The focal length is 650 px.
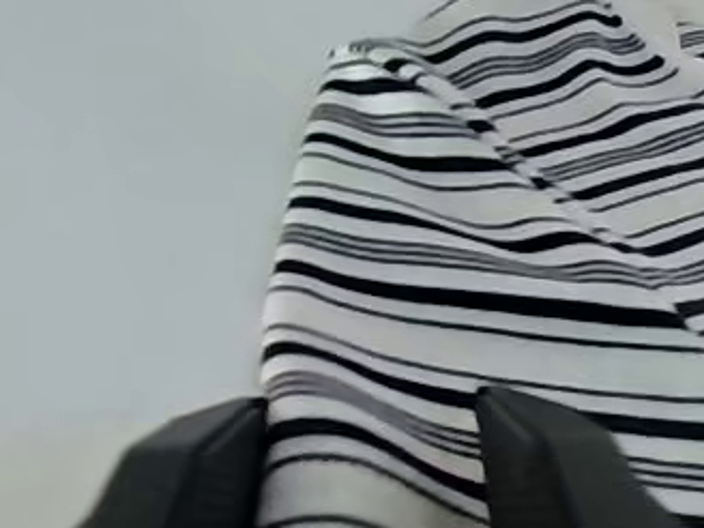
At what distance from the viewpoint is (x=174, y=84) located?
0.608 feet

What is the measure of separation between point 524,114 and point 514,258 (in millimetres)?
56

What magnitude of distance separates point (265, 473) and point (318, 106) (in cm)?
11.4

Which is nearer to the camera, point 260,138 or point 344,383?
point 344,383

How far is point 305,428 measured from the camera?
0.10m

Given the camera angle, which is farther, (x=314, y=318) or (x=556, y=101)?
(x=556, y=101)

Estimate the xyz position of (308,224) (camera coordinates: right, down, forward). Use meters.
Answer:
(-0.010, -0.008, 0.145)

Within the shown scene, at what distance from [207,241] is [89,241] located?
0.03m

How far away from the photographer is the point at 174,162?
6.43 inches

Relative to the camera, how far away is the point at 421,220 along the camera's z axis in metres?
0.15

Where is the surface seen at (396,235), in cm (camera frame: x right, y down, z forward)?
(0.9, -0.6, 14.4)

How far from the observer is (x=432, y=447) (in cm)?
10.5

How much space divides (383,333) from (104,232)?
0.217 feet

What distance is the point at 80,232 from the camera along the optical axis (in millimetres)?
143

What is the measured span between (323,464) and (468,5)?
0.16 m

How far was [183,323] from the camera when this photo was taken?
12.8 cm

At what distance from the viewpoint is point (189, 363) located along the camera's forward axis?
0.12 metres

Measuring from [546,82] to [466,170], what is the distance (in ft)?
0.17

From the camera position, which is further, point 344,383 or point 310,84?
point 310,84

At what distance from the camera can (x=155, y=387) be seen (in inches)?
4.60

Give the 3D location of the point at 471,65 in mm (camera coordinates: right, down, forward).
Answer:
(32, -53, 194)
